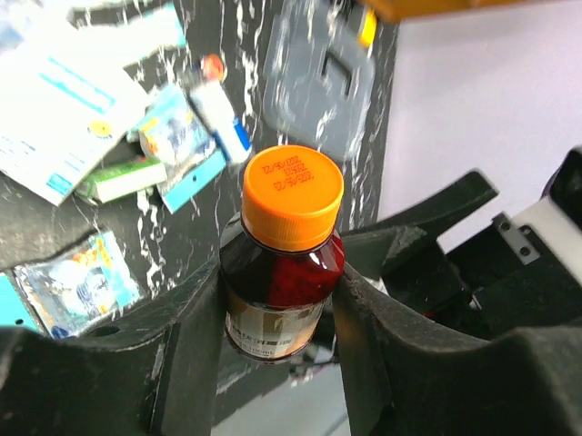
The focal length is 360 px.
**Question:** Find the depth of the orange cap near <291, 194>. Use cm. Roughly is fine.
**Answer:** 10

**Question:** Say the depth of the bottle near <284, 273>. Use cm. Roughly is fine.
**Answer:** 11

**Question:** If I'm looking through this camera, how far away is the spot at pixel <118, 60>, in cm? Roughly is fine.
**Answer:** 27

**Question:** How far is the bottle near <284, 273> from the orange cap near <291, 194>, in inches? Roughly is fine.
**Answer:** 1

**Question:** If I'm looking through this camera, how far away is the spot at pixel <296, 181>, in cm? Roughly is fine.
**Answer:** 10

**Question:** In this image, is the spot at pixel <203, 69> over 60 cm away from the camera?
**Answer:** No

